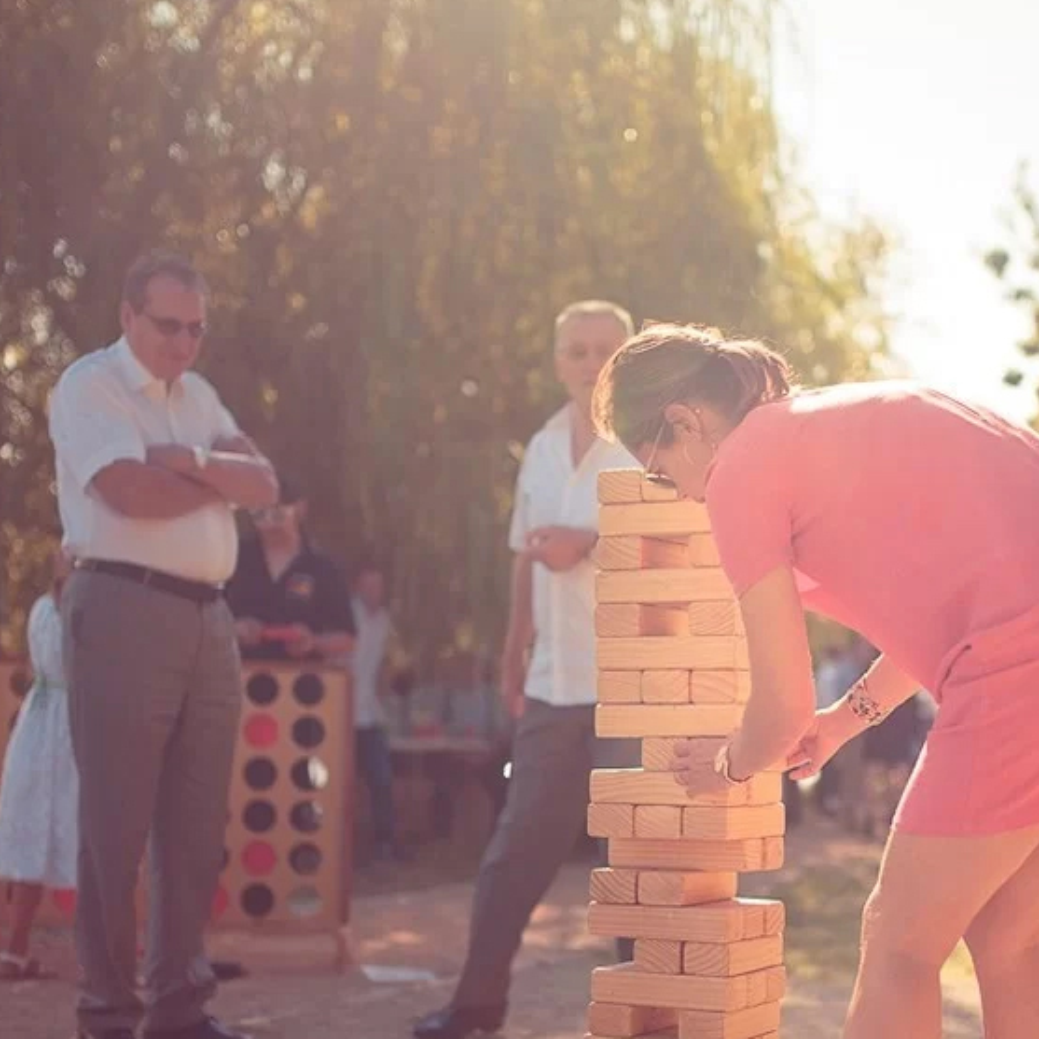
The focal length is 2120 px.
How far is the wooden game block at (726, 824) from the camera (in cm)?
467.2
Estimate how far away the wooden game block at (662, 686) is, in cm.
483.6
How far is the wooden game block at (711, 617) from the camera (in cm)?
481.6
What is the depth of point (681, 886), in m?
4.715
